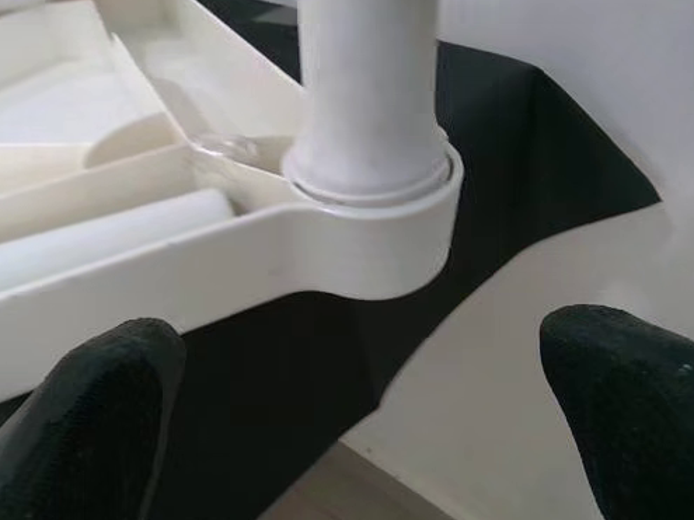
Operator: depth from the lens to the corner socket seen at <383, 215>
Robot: 19.0 cm.
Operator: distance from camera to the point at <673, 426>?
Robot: 7.0 cm.
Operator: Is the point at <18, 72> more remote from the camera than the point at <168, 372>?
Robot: Yes.
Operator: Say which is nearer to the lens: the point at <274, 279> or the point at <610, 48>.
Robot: The point at <274, 279>.
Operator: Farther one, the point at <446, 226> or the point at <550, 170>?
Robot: The point at <550, 170>.
